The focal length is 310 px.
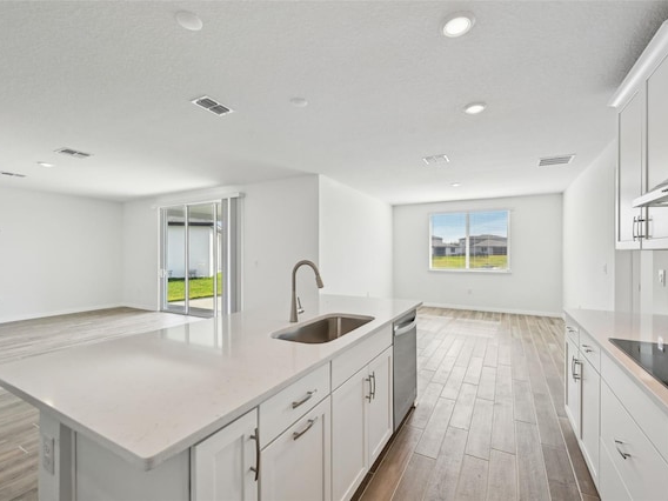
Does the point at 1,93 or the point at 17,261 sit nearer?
the point at 1,93

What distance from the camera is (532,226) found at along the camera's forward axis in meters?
6.50

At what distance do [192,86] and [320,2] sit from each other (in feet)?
4.30

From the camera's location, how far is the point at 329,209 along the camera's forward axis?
534 centimetres

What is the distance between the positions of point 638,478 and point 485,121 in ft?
9.08

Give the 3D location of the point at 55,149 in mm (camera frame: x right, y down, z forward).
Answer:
(-3492, -1267, 3954)

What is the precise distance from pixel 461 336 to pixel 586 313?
2.79m

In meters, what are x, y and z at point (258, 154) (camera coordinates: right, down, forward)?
(-0.99, -1.26, 4.06)

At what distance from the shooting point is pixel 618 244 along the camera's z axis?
2.07 m

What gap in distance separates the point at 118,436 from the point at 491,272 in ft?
24.2

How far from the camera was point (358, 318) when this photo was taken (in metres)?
2.17

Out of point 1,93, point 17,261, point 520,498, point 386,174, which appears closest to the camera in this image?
point 520,498

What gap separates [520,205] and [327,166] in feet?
15.4

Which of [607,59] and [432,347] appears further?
[432,347]

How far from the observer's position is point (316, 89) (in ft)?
7.83

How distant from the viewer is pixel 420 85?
2.29m

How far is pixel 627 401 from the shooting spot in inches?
48.6

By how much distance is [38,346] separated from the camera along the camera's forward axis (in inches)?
179

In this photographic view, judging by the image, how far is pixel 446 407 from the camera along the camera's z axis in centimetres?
265

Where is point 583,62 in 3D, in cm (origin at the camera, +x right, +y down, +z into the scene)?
(165, -124, 197)

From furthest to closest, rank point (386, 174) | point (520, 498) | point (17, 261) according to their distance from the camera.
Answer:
point (17, 261)
point (386, 174)
point (520, 498)

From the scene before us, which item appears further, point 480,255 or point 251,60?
point 480,255

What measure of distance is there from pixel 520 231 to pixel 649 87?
550 centimetres
